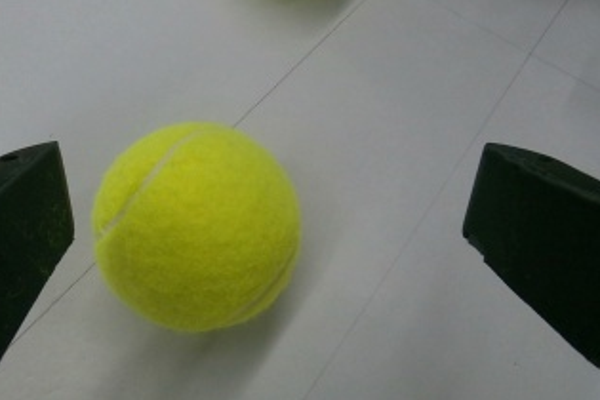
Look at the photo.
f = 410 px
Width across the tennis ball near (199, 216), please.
60 millimetres.
